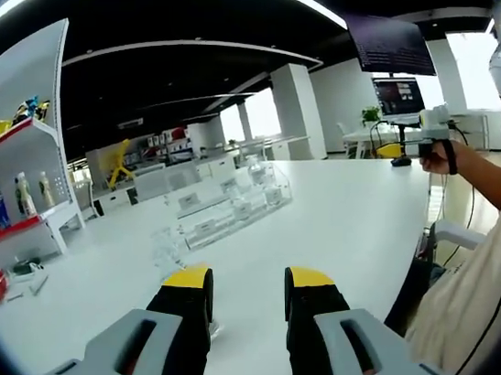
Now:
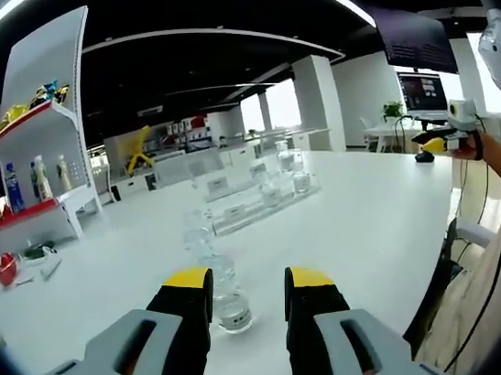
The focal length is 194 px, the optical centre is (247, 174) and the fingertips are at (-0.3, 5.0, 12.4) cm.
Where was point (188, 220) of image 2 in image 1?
[158, 237]
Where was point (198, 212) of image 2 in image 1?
[167, 229]
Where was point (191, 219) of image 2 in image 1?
[161, 236]
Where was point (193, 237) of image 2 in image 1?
[161, 253]
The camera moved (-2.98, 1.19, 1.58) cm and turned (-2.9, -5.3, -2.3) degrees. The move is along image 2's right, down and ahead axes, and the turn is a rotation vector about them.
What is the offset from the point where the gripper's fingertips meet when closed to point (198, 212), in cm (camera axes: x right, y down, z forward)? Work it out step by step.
Same point in image 1: (167, 229)
Lens distortion: too large to triangulate
Depth ≈ 32.6 cm
Right of the camera ≈ -8.6 cm
Down from the camera ≈ 6.7 cm
From the fingertips = (right, down, depth) - fingertips = (-8.6, 6.7, 32.6) - (-0.3, 5.0, 12.4) = (-8.3, 1.7, 20.2) cm
If I closed now, would that point be between the fingertips? no
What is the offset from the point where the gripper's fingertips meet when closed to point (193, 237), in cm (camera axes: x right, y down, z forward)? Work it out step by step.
Same point in image 1: (161, 253)
Lens distortion: too large to triangulate
Depth ≈ 24.0 cm
Right of the camera ≈ -7.2 cm
Down from the camera ≈ 8.4 cm
From the fingertips = (right, down, depth) - fingertips = (-7.2, 8.4, 24.0) - (-0.3, 5.0, 12.4) = (-6.9, 3.4, 11.6) cm
If I closed now, would that point be between the fingertips? no
